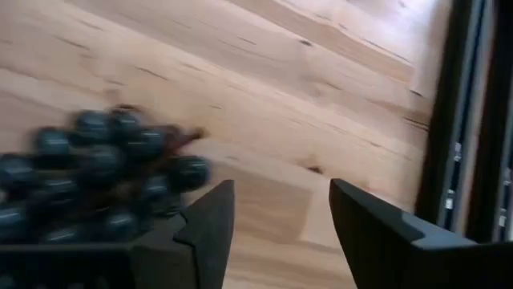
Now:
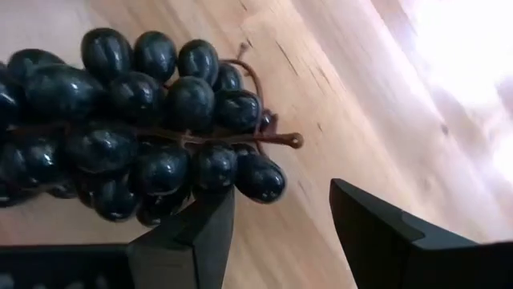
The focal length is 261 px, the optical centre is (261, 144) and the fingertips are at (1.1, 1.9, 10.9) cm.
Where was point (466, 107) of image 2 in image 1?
[309, 15]
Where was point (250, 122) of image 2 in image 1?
[158, 150]
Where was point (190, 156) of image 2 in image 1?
[130, 202]
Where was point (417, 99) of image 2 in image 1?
[272, 34]
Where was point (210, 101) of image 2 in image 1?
[115, 156]
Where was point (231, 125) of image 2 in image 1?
[147, 158]
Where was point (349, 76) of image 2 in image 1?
[210, 53]
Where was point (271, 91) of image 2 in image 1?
[157, 107]
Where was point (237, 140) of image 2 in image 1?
[158, 164]
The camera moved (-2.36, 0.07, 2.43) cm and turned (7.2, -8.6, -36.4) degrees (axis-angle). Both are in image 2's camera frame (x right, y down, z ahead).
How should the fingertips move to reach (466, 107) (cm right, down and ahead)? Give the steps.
Match in image 1: (309, 15)
Lens distortion: small
With the camera's turn undone = (309, 15) rotated by (-7.2, 8.6, 36.4) degrees = (405, 111)
Parallax in x = 405 - 466 = -61 px
Pixels from centre = 405 - 261 = 144 px
Depth = (focal length * move right - pixels from centre * move ahead) / parallax = (261 * (-2.36) - 144 * 2.43) / (-61) = (-615.96 - 349.92) / (-61) = -965.88 / (-61) = 15.8 cm
Right of the camera ~ 12.6 cm
Down from the camera ~ -2.3 cm
From the fingertips = (right, down, depth) - fingertips = (12.6, -2.3, 15.8) - (1.1, 1.9, 10.9) = (11.5, -4.2, 4.9) cm
Between the fingers? no
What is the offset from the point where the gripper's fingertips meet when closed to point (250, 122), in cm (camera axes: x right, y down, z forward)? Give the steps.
Match in image 1: (158, 150)
Lens distortion: small
With the camera's turn undone = (158, 150) rotated by (-7.2, 8.6, 36.4) degrees = (205, 132)
Parallax in x = 205 - 250 = -45 px
Pixels from centre = 205 - 261 = -56 px
Depth = (focal length * move right - pixels from centre * move ahead) / parallax = (261 * (-2.36) - (-56) * 2.43) / (-45) = (-615.96 - (-136.08)) / (-45) = -479.88 / (-45) = 10.7 cm
Right of the camera = (x - centre x) * depth / focal length = (250 - 261) * 10.7 / 261 = -0.5 cm
Down from the camera = (y - centre y) * depth / focal length = (122 - 144) * 10.7 / 261 = -0.9 cm
From the fingertips = (right, down, depth) - fingertips = (-0.5, -0.9, 10.7) - (1.1, 1.9, 10.9) = (-1.6, -2.8, -0.2) cm
Between the fingers? no
